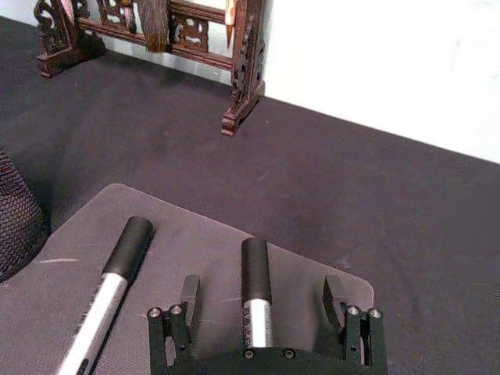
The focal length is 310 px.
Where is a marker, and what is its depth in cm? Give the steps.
Location: (122, 266)
Edge pixels: (95, 294), (118, 305)
Apparent span = √((118 − 95)² + (305 − 294)²) = 25 px
Physical span ≈ 1.5 cm
Depth = focal length × physical span ÷ apparent span = 310 × 1.5 ÷ 25 = 18.6 cm
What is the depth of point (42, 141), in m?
0.30
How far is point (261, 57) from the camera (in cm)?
35.0
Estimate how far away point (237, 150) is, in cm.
31.7
